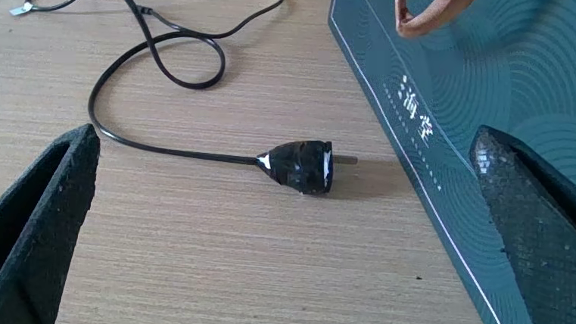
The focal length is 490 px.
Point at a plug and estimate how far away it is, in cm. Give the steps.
Position in the image: (297, 162)
Edge pixels: (306, 141), (306, 193)
Size in pixels = 193 - 141 = 52 px
Actual size ≈ 3.1 cm
Distance from the camera = focal length * actual size / size in pixels = 490 * 3.1 / 52 = 29.2 cm
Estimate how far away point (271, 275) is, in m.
0.255
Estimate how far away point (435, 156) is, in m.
0.263
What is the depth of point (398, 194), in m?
0.291
